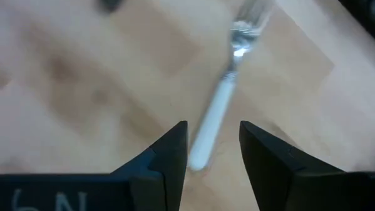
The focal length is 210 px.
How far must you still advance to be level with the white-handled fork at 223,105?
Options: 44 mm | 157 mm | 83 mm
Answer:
83 mm
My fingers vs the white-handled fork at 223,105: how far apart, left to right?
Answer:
Right by 12 mm
